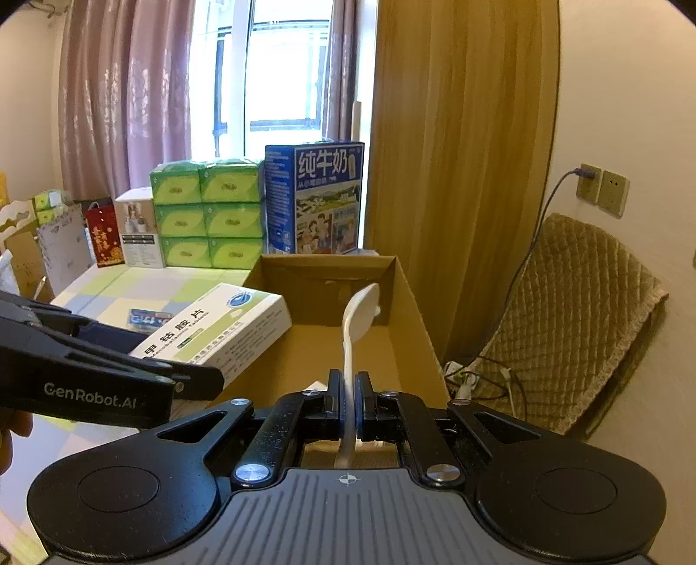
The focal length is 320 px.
Q: Answer this for the image: the spot at pixel x=172, y=50 closer to the camera than the spot at pixel x=446, y=160?
A: No.
Q: For this image, determine the depth of the quilted chair at x=578, y=313. Tell me briefly.
A: Estimated at 55.8cm.
Q: distance from camera to the white plastic spoon at x=358, y=313? Tell me briefly.
A: 18.3cm from the camera.
Q: nearer the camera? the spot at pixel x=345, y=97 or the spot at pixel x=363, y=250
Tell me briefly.
A: Should be the spot at pixel x=363, y=250.
Q: Find which of the spot at pixel x=150, y=56 and the spot at pixel x=615, y=350 lies farther from the camera. Tell me briefly.
A: That's the spot at pixel x=150, y=56.
Q: Measure how far the quilted chair at x=578, y=313 and the spot at pixel x=446, y=160 are from each other. Tell me briefly.
A: Best guess: 47.1cm.
Q: Distance, the spot at pixel x=172, y=50 to the white plastic spoon at x=358, y=313? Tell me briefly.
A: Just about 177.3cm.
